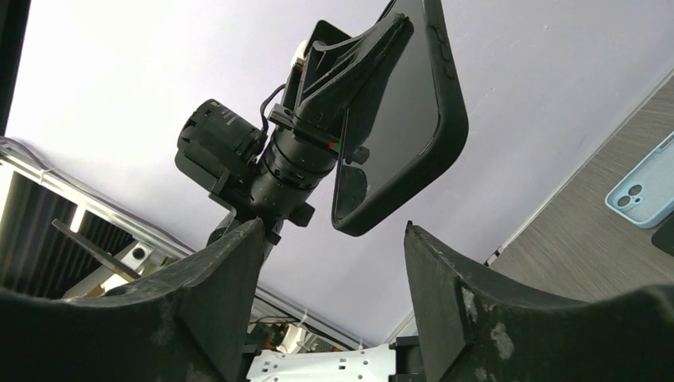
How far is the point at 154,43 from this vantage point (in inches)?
23.69

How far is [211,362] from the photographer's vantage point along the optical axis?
0.299 ft

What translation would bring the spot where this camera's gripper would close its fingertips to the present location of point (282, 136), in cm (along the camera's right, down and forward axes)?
(-4.1, -6.1, 12.2)

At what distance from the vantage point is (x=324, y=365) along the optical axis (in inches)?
16.88

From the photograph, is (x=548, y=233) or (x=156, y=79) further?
(x=156, y=79)

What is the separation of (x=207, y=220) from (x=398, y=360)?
49.3 centimetres

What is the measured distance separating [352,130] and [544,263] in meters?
0.453

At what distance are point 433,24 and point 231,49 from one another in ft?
1.754

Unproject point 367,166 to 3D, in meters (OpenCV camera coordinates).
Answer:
(0.012, -0.011, 0.144)

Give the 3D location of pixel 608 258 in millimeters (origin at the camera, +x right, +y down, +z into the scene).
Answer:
(328, 80, 414)

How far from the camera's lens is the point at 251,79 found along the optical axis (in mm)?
611

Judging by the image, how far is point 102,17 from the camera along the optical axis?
592 mm

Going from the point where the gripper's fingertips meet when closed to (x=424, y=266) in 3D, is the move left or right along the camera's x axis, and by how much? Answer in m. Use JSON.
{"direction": "right", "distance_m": 0.032}

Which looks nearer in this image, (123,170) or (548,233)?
(548,233)

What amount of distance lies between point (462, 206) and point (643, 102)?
31.4cm

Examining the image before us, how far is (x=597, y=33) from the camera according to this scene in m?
0.537

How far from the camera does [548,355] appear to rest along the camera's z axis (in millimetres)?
53

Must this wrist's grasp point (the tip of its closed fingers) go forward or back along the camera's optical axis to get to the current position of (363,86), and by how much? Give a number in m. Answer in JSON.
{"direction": "forward", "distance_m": 0.044}

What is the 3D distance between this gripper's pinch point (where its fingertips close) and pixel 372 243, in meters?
0.570

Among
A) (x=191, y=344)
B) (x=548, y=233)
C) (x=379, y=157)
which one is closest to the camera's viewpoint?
(x=191, y=344)

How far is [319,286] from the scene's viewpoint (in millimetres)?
758

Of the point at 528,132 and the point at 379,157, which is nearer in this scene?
the point at 379,157

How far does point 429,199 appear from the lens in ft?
2.177

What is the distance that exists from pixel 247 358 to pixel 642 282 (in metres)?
0.476

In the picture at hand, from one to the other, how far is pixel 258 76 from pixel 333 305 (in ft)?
1.662

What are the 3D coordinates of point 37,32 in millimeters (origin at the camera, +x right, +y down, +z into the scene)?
(-540, -286, 611)

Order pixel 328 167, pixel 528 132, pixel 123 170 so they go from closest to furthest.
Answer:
1. pixel 328 167
2. pixel 528 132
3. pixel 123 170
